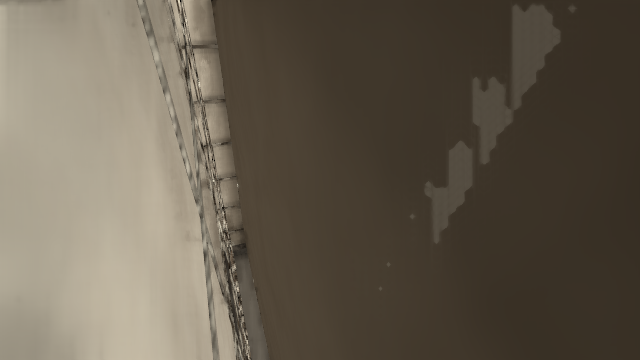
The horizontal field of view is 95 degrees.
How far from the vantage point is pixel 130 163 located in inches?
15.11

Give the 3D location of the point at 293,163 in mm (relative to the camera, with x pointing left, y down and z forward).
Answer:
(35, -22, 392)

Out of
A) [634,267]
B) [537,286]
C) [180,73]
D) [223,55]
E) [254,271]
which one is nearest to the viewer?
[634,267]

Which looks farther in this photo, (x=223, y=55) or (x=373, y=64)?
(x=223, y=55)

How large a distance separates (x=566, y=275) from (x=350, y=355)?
0.870 feet

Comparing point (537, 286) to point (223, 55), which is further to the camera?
point (223, 55)

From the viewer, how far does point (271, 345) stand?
161.8 centimetres

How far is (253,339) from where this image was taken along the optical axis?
2168 mm

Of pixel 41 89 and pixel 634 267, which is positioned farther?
pixel 41 89

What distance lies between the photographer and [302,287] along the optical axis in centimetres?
48.3

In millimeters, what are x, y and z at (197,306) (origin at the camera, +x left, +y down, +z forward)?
(291, 300, 702)

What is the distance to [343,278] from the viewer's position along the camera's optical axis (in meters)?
0.28

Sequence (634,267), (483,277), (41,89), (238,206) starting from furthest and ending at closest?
(238,206) > (41,89) > (483,277) > (634,267)

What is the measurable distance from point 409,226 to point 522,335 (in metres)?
0.07

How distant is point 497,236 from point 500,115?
44mm

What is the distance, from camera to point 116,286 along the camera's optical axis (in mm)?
273

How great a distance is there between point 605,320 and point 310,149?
25.5 cm

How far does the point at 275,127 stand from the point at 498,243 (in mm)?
395

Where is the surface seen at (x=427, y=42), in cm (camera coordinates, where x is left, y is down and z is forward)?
(-4.5, -5.8, 12.5)

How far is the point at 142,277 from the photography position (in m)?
0.35

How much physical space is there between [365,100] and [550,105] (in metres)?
0.11

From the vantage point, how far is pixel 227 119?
1.80 meters

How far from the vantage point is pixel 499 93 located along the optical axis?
0.10 meters
